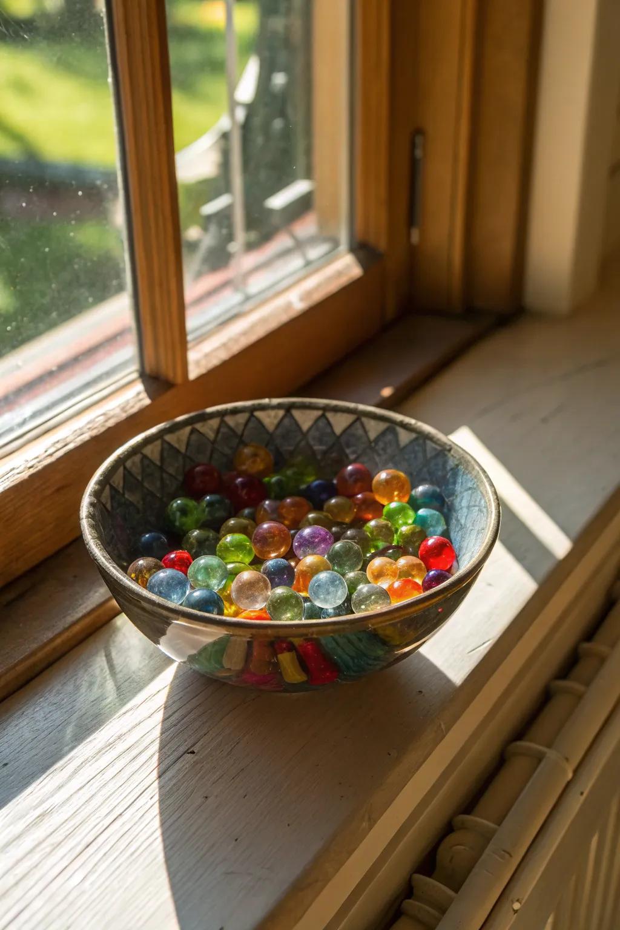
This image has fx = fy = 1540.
(1) What is the true length of the pile of glass beads near (295, 541), not its size in pixels?
Solution: Looks like 0.128 m.
(2) Does the bowl rim near (284, 628) or the pile of glass beads near (295, 541) sit farther from the camera?
Solution: I think the pile of glass beads.
(3) How far is it from the bowl rim near (284, 628) over to the pile of glass beads near (295, 541)?
Solution: Estimated: 0.091 m.
(4) Determine the length of the bowl rim near (284, 628).
Solution: Maybe 0.156 m.
